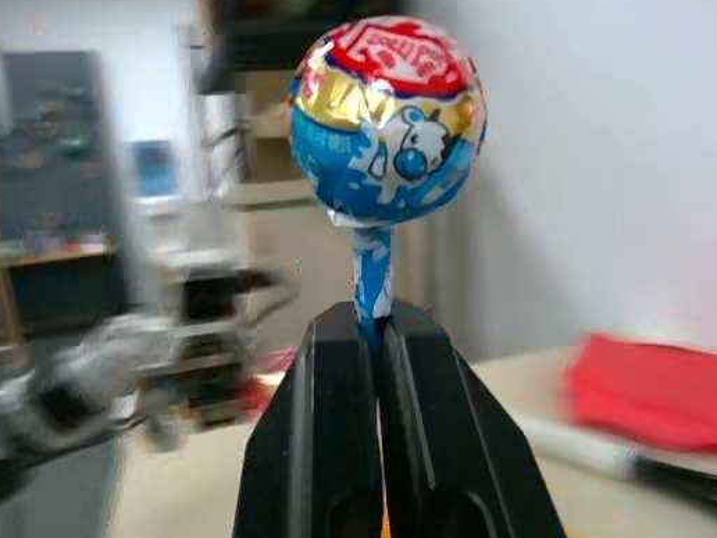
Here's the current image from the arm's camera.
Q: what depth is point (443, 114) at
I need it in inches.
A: About 3.3 in.
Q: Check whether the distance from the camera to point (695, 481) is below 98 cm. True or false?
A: True.
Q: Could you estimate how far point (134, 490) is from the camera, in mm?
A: About 527 mm.
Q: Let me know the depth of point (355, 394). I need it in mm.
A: About 67 mm.
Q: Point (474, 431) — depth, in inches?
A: About 2.5 in.
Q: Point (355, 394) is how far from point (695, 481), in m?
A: About 0.536 m.
